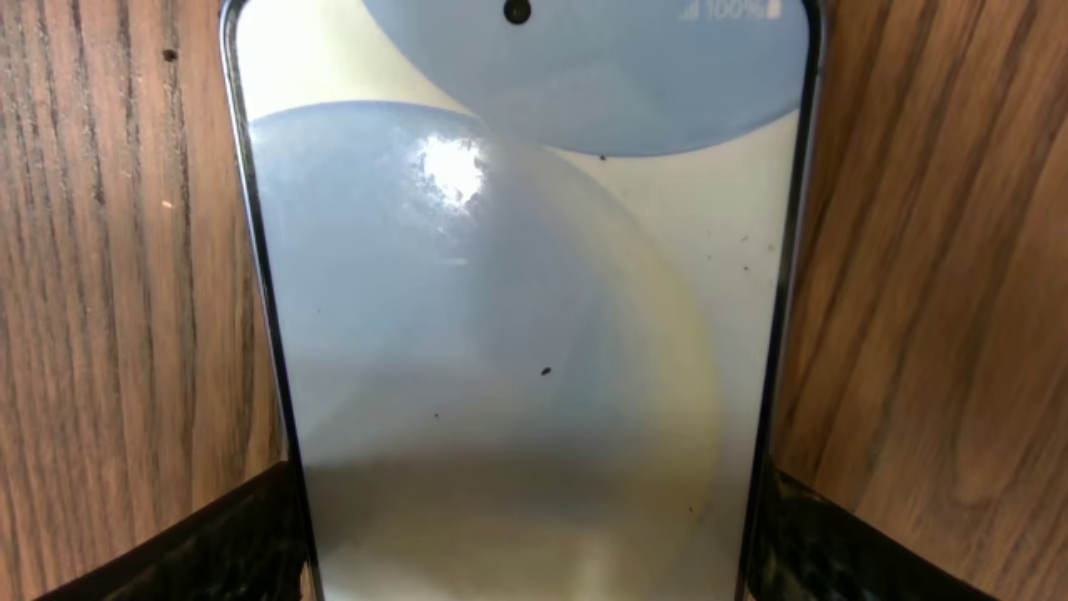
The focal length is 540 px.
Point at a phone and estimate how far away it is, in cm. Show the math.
Pixel: (524, 161)
Opposite edges: (264, 300), (788, 300)
Apparent span = 788 - 264 = 524 px
Physical span ~ 8.2 cm
Depth = focal length * physical span / apparent span = 540 * 8.2 / 524 = 8.5 cm
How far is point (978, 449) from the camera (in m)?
0.095
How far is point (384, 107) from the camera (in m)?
0.076
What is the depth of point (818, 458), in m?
0.096
